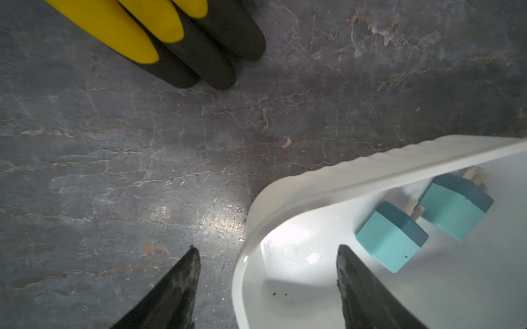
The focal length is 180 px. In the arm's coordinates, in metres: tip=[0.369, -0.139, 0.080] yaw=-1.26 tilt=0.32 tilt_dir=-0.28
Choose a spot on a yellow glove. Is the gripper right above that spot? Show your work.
Yellow glove: at (149, 30)
Where the gripper would land: (252, 208)
Error right in the image ≈ -0.058 m
Error up in the image ≈ 0.114 m
Image right, in the arm's axes = (cos(yaw), sin(yaw)) = (cos(-1.26), sin(-1.26)) = (0.306, -0.952)
Image up, in the arm's axes = (-sin(yaw), cos(yaw)) = (0.952, 0.306)
Move = error right · image right + error up · image up = -0.058 · (0.306, -0.952) + 0.114 · (0.952, 0.306) = (0.091, 0.090) m
Target = tip + move = (0.369, -0.139) + (0.091, 0.090) = (0.460, -0.049) m
Distance to move = √(0.091² + 0.090²) = 0.128 m
Lined up (within 0.02 m)? 0.128 ≥ 0.02, so no
